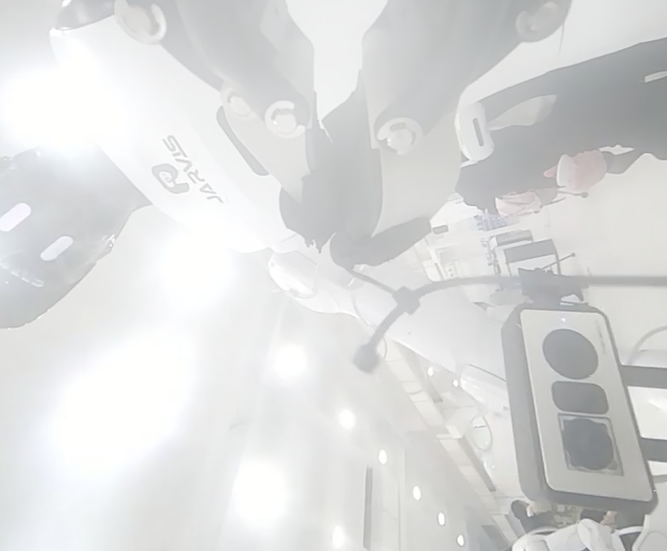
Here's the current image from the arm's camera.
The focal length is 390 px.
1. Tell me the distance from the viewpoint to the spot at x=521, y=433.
around 0.16 meters
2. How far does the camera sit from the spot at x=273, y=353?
around 5.26 meters
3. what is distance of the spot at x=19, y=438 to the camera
around 3.25 meters
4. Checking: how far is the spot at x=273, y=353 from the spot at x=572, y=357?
around 5.25 meters
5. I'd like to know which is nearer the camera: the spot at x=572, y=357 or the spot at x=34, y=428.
the spot at x=572, y=357
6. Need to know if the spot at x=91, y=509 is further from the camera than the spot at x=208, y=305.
no
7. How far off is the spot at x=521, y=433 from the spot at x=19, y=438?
around 4.13 meters
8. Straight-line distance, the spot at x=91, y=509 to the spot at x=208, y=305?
around 1.99 meters
